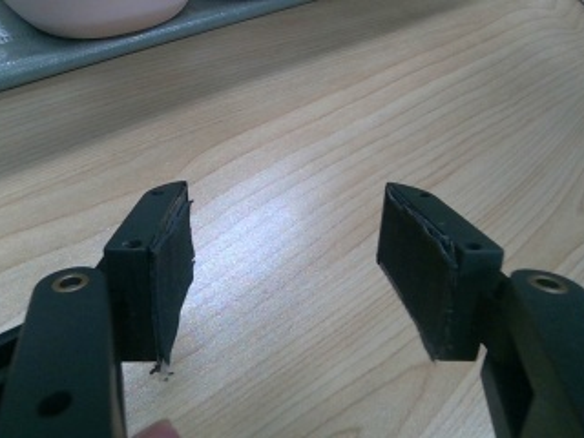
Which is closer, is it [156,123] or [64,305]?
[64,305]

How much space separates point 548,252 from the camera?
0.207m

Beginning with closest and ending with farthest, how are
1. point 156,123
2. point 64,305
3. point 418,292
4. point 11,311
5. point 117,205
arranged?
point 64,305 → point 418,292 → point 11,311 → point 117,205 → point 156,123

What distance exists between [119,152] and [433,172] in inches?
6.14

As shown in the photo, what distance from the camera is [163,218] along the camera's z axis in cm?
8.6

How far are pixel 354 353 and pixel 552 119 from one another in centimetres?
21.4

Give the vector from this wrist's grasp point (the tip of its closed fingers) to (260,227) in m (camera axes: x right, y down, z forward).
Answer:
(-0.010, 0.008, 0.062)

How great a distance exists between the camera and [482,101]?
25.6 centimetres

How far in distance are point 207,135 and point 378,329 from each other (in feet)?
0.377

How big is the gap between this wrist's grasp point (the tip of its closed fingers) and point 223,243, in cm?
6.1

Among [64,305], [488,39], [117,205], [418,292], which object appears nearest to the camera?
[64,305]

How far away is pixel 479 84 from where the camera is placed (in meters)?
0.264

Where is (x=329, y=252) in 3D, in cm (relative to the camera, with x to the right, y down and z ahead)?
(1.6, 1.5, 17.3)

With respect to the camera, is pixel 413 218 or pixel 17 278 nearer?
pixel 413 218

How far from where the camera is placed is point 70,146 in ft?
0.534

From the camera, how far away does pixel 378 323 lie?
0.163 m

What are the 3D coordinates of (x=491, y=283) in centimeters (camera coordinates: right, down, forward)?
(3.9, 1.3, 8.1)

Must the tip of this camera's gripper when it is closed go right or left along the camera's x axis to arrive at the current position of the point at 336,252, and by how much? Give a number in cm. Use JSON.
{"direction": "right", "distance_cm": 2.3}

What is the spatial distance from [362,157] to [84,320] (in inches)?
6.53

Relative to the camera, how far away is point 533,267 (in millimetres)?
200

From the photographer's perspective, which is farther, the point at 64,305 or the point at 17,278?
the point at 17,278

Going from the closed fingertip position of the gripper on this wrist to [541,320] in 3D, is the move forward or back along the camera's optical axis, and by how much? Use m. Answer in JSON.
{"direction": "back", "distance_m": 0.042}

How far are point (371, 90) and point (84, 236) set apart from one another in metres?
0.173

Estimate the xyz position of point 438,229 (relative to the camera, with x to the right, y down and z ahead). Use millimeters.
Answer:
(31, 2, 88)

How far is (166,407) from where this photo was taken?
127mm

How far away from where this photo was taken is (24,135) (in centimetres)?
15.9
